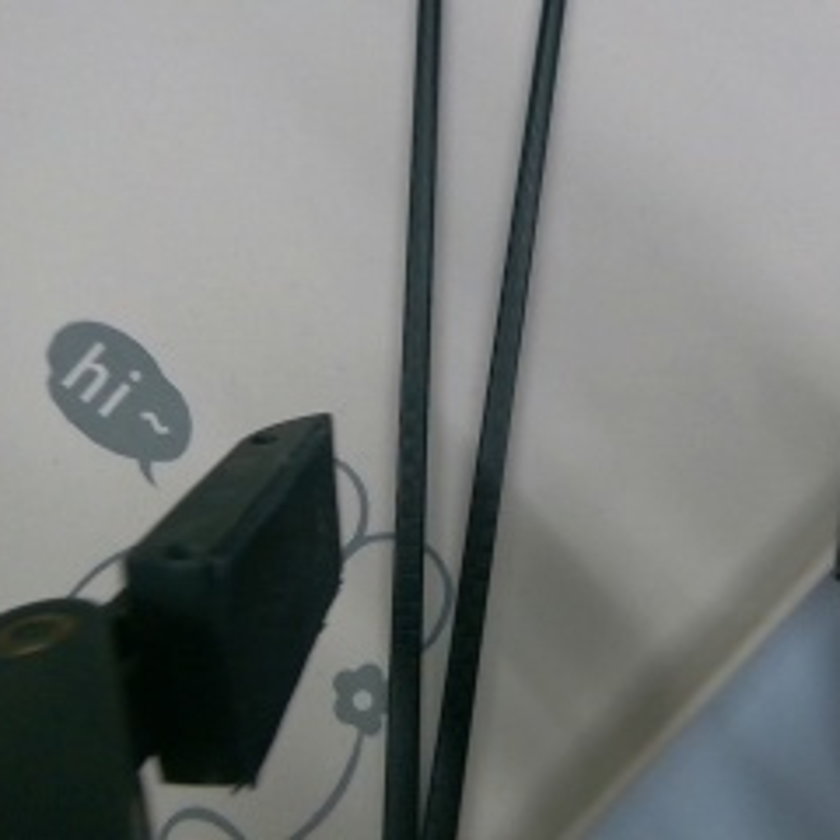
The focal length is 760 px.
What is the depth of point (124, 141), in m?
0.148
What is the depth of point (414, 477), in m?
0.141
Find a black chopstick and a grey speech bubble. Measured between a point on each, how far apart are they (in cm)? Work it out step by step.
Black chopstick: at (453, 740), depth: about 13.7 cm
Grey speech bubble: at (117, 400), depth: about 14.2 cm
Gap across the image: about 8.8 cm
Depth gap = 14.2 - 13.7 = 0.5 cm
Straight-line distance = sqrt(gap across the image^2 + depth gap^2) = sqrt(8.8^2 + 0.5^2) = 8.8 cm
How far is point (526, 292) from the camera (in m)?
0.148
